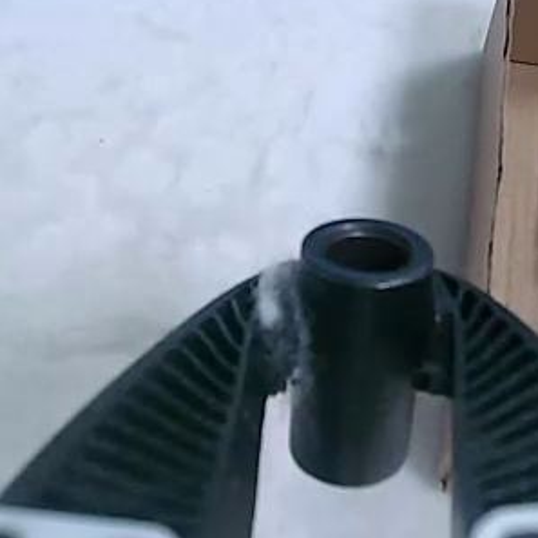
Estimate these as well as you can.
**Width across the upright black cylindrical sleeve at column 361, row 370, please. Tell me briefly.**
About 0.8 inches.

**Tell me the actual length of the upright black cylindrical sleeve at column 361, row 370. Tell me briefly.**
Probably 1.6 inches.

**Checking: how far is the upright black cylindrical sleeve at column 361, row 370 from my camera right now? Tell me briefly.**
Maybe 4.7 inches.

